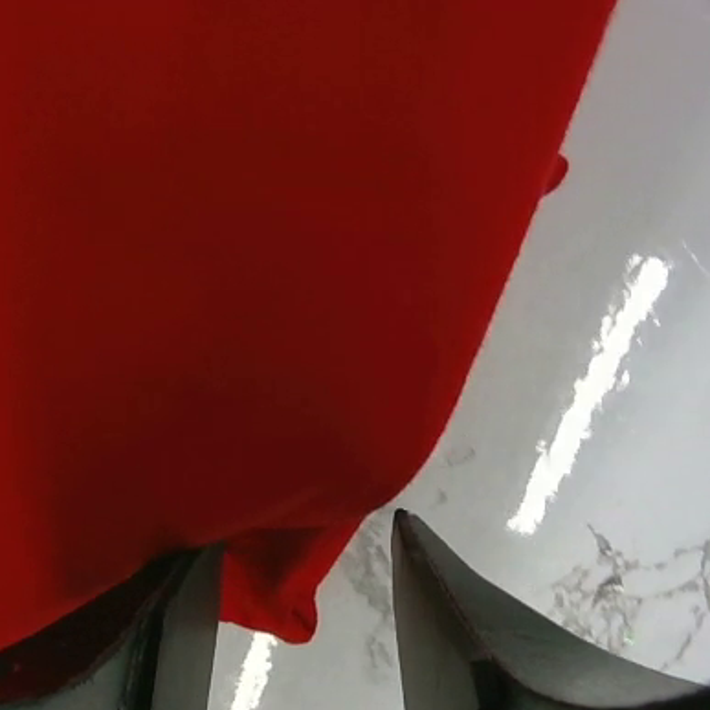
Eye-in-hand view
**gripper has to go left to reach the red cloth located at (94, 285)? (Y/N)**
Y

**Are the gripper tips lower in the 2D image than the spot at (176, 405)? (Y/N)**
Y

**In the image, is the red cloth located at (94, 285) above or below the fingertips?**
above

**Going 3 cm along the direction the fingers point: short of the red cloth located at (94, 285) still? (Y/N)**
N

